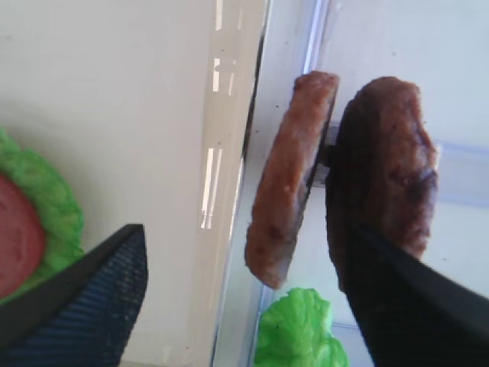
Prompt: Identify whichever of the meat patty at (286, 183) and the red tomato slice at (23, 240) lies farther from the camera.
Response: the red tomato slice

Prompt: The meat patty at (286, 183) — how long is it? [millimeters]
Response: 77 mm

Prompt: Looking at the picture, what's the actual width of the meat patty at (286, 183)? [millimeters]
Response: 16 mm

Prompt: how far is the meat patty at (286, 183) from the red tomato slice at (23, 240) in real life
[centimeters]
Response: 15.6 cm

